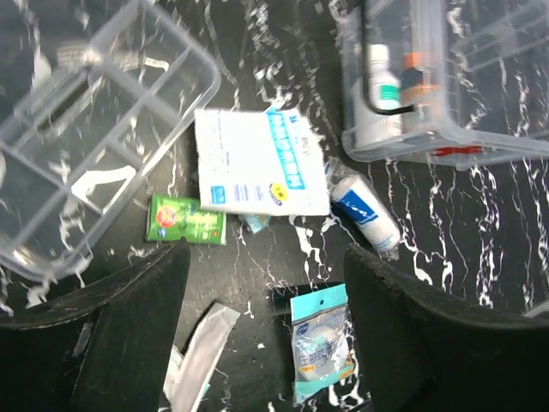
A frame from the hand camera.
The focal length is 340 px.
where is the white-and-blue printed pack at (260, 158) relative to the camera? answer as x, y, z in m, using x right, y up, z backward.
-0.007, 0.041, -0.277
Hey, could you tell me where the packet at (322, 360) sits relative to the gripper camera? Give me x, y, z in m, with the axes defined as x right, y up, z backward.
0.049, -0.138, -0.302
